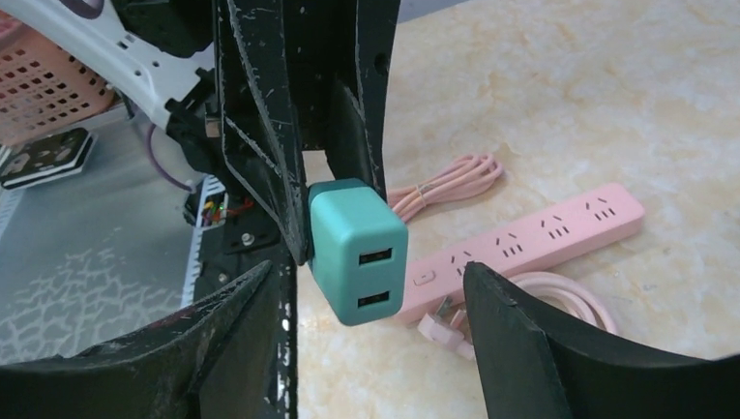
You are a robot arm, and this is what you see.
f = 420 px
Check whether the distance from the camera to the plug at pixel column 358, row 250 is below 6 centimeters.
=> No.
Work out how far the plug at pixel column 358, row 250 is from the pink power strip at pixel column 526, row 241. (in cm) Roughly is fine.
=> Approximately 25 centimeters.
The point at column 562, row 6 is how far from the point at column 99, row 310, in cm? Roughly is fine.
=> Approximately 71 centimeters.
Depth estimate for the pink power strip at pixel column 526, row 241, please. (in cm) Roughly is fine.
=> Approximately 35 centimeters.
Depth reading at the point at column 146, row 153, in cm? Roughly is fine.
=> Approximately 65 centimeters.
